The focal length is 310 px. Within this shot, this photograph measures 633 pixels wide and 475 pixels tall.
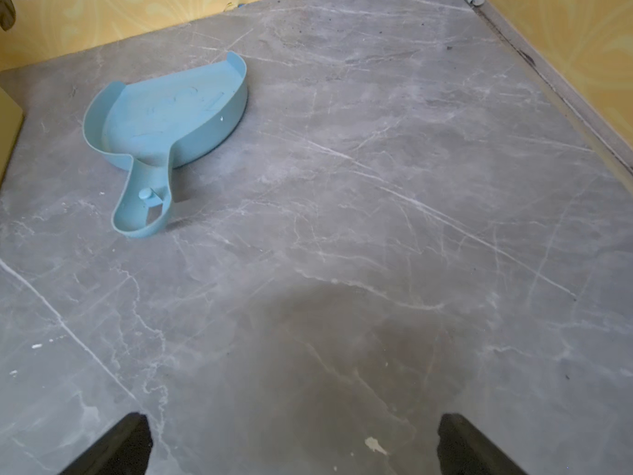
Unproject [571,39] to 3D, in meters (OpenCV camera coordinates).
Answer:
(0.212, -0.154, 0.292)

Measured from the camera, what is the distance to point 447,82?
0.272 metres

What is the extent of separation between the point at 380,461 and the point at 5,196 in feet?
1.108

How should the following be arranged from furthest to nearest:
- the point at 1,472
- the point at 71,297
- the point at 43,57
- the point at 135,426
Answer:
1. the point at 43,57
2. the point at 71,297
3. the point at 1,472
4. the point at 135,426

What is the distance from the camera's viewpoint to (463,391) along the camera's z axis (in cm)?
15.6

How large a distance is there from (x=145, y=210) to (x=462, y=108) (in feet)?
0.792

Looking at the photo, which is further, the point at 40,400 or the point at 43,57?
the point at 43,57

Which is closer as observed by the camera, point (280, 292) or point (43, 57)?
point (280, 292)

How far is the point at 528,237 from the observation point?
0.197 meters

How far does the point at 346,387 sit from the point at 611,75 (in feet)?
0.967

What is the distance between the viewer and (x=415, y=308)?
0.583ft

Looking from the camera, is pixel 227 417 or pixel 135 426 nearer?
pixel 135 426

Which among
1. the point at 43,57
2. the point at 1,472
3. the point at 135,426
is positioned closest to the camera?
the point at 135,426

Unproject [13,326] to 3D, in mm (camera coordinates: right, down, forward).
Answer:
(-201, 55, 184)

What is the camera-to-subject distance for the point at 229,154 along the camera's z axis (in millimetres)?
247

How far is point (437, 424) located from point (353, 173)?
151 millimetres

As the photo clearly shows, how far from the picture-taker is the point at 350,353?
16.7cm

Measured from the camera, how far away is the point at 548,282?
0.182 m

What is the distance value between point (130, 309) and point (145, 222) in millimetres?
52

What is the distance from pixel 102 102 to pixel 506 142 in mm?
338

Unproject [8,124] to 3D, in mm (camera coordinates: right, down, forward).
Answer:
(-292, -99, 270)

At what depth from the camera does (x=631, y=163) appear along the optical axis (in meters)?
0.250

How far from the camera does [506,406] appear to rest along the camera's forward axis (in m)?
0.152
